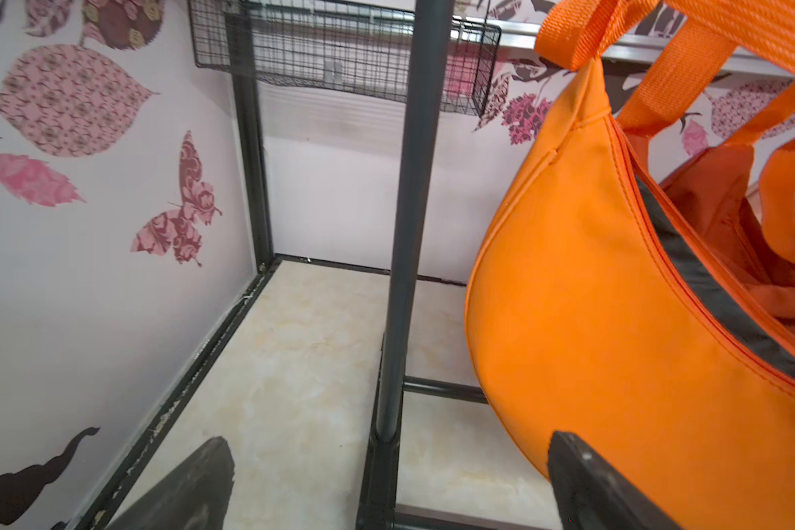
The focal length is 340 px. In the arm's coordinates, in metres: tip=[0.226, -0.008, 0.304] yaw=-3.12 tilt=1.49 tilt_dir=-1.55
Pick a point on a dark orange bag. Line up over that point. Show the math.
Dark orange bag: pixel (666, 324)
Spot straight below the gripper: below the picture
Error right in the picture ≈ 0.176 m
Error up in the picture ≈ 0.106 m
Picture right, in the arm's axes = (cos(yaw), sin(yaw)) = (cos(-3.12), sin(-3.12)) = (-1.000, -0.022)
Picture up, in the arm's axes = (-sin(yaw), cos(yaw)) = (0.022, -1.000)
Move = error right × picture right + error up × picture up = 0.176 × (-1.000, -0.022) + 0.106 × (0.022, -1.000) = (-0.174, -0.110) m
New position = tip + move = (0.226, -0.008) + (-0.174, -0.110) = (0.052, -0.118) m
Distance to move = √((-0.174)² + (-0.110)²) = 0.206 m
Lined up before moving (within 0.02 m)? 0.206 ≥ 0.02, so no
